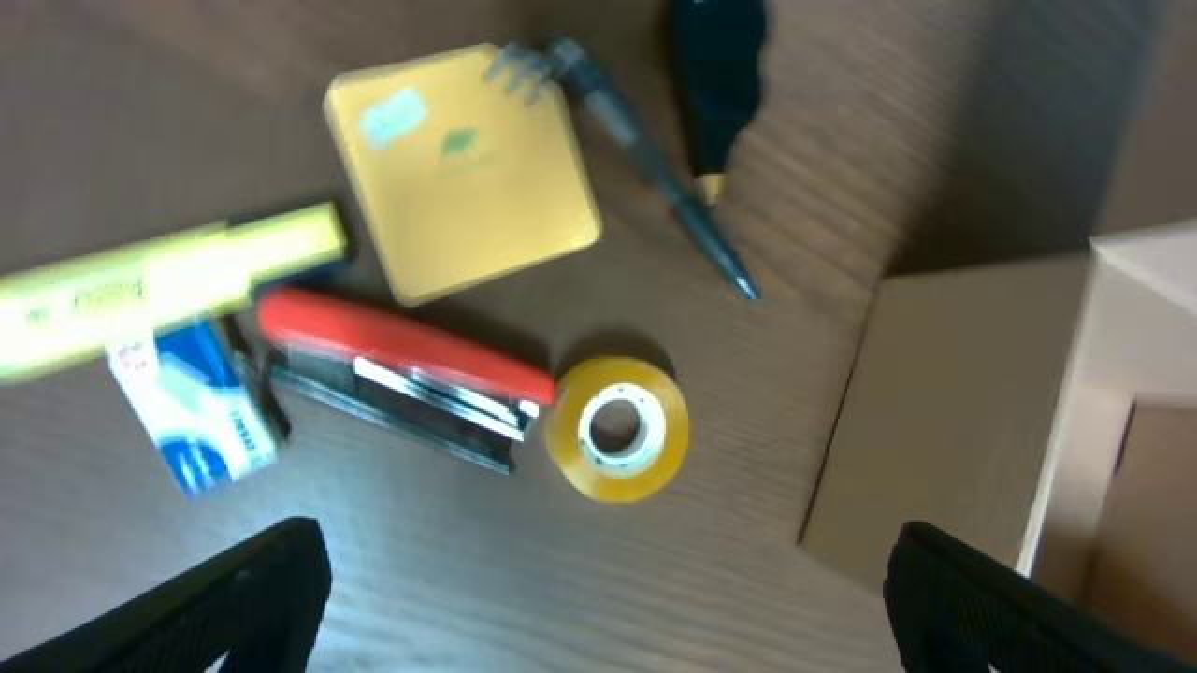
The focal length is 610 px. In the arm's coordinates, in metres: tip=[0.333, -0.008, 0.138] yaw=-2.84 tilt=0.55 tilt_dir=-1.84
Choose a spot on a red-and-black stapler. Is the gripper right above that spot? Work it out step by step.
Red-and-black stapler: at (363, 357)
Spot straight below the gripper: (486, 427)
Offset right in the picture ≈ -0.041 m
Offset up in the picture ≈ 0.025 m
Picture right, in the arm's axes = (cos(yaw), sin(yaw)) = (cos(-2.84), sin(-2.84)) = (-0.955, -0.297)
Picture up, in the arm's axes = (-sin(yaw), cos(yaw)) = (0.297, -0.955)
Move = offset right * picture right + offset up * picture up = -0.041 * (-0.955, -0.297) + 0.025 * (0.297, -0.955) = (0.047, -0.012) m
Goal = tip + move = (0.333, -0.008) + (0.047, -0.012) = (0.380, -0.020) m
Distance to move = sqrt(0.047^2 + (-0.012)^2) = 0.049 m
Lined up (within 0.02 m)? 0.049 >= 0.02, so no
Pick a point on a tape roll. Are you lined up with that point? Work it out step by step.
Tape roll: at (621, 475)
Spot straight below the gripper: (486, 427)
Offset right in the picture ≈ 0.052 m
Offset up in the picture ≈ -0.021 m
Picture right, in the arm's axes = (cos(yaw), sin(yaw)) = (cos(-2.84), sin(-2.84)) = (-0.955, -0.297)
Picture up, in the arm's axes = (-sin(yaw), cos(yaw)) = (0.297, -0.955)
Move = offset right * picture right + offset up * picture up = 0.052 * (-0.955, -0.297) + (-0.021) * (0.297, -0.955) = (-0.056, 0.005) m
Goal = tip + move = (0.333, -0.008) + (-0.056, 0.005) = (0.277, -0.003) m
Distance to move = sqrt((-0.056)^2 + 0.005^2) = 0.056 m
Lined up (within 0.02 m)? 0.056 >= 0.02, so no
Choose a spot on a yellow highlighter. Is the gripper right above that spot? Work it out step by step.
Yellow highlighter: at (122, 292)
Spot straight below the gripper: (486, 427)
Offset right in the picture ≈ -0.114 m
Offset up in the picture ≈ 0.046 m
Picture right, in the arm's axes = (cos(yaw), sin(yaw)) = (cos(-2.84), sin(-2.84)) = (-0.955, -0.297)
Picture up, in the arm's axes = (-sin(yaw), cos(yaw)) = (0.297, -0.955)
Move = offset right * picture right + offset up * picture up = -0.114 * (-0.955, -0.297) + 0.046 * (0.297, -0.955) = (0.123, -0.010) m
Goal = tip + move = (0.333, -0.008) + (0.123, -0.010) = (0.456, -0.018) m
Distance to move = sqrt(0.123^2 + (-0.010)^2) = 0.123 m
Lined up (within 0.02 m)? 0.123 >= 0.02, so no
